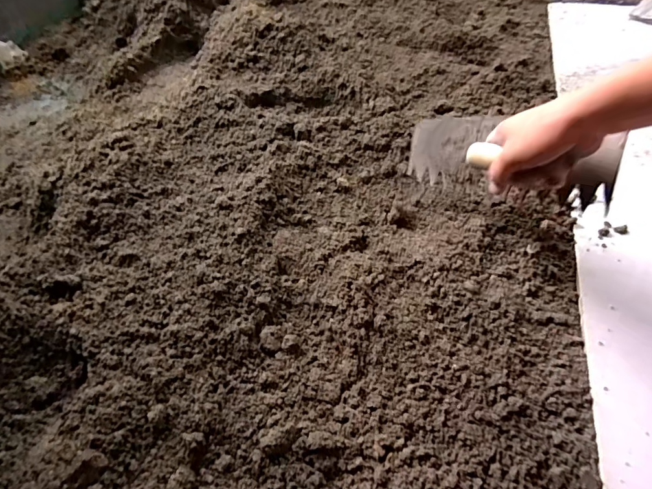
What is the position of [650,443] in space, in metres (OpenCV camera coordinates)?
(0.326, 0.200, 0.440)

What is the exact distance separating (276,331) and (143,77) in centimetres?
82.4

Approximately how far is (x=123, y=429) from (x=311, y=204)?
39.5 centimetres

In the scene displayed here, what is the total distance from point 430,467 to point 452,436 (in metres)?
0.040

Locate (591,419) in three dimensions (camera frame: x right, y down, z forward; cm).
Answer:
(27.9, 18.4, 45.7)

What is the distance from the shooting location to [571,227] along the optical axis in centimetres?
61.3

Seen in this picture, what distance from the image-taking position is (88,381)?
473 millimetres

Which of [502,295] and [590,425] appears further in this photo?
[502,295]

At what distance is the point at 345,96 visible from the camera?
2.808 feet

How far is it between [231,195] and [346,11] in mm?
692

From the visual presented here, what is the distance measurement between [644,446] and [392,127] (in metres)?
0.553

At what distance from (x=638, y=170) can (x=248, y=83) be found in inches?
29.12

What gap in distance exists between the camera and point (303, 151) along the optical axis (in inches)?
28.04

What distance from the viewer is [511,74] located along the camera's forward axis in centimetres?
84.1

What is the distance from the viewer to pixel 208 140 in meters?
0.750

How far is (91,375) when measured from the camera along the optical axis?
47.8cm

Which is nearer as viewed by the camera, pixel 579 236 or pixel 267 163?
pixel 579 236

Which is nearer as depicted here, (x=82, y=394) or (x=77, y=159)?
(x=82, y=394)

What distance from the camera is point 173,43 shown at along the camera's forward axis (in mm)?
1057

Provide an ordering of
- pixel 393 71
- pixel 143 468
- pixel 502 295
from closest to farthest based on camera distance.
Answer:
pixel 143 468
pixel 502 295
pixel 393 71

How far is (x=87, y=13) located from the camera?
4.034ft

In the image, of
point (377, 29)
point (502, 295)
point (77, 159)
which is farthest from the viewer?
point (377, 29)

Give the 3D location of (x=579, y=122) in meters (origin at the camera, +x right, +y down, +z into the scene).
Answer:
(0.226, -0.110, 0.379)
